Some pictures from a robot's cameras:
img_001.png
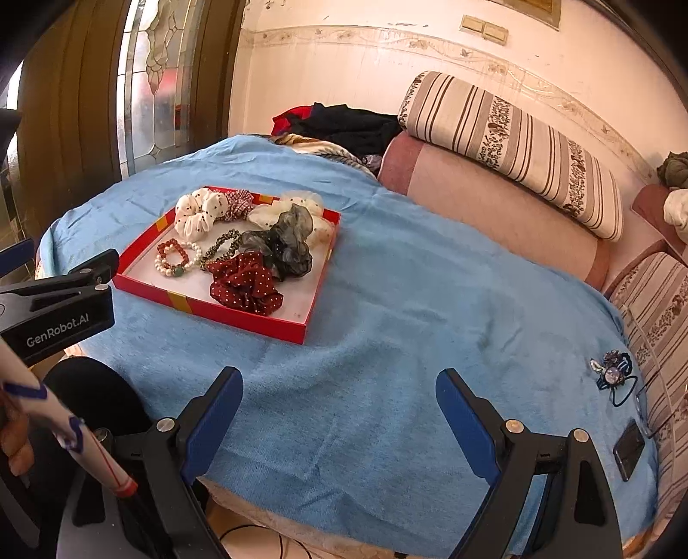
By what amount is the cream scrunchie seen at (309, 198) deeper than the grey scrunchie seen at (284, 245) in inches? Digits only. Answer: 4.5
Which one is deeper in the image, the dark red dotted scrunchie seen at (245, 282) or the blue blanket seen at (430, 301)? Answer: blue blanket
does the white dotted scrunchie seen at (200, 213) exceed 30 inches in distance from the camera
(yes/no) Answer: No
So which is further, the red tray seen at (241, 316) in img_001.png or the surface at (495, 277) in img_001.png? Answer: surface at (495, 277) in img_001.png
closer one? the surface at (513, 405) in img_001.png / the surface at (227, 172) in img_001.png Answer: surface at (513, 405) in img_001.png
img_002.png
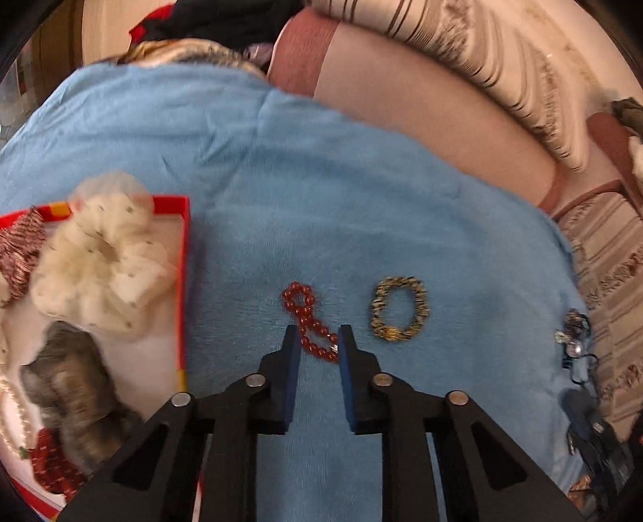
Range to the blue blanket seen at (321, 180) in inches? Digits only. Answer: 9.7
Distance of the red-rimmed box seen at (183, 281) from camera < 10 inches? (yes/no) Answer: Yes
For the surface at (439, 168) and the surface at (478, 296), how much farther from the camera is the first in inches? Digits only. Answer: 4.9
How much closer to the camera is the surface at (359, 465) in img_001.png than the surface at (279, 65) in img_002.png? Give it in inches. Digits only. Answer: 6.4
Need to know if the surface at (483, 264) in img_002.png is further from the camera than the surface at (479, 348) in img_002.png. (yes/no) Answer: Yes
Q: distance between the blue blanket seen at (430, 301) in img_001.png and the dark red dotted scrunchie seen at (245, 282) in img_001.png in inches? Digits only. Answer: 9.7
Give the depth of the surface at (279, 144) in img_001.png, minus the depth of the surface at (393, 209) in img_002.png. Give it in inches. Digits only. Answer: 18.6
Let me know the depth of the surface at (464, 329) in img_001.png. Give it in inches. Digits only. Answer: 12.9
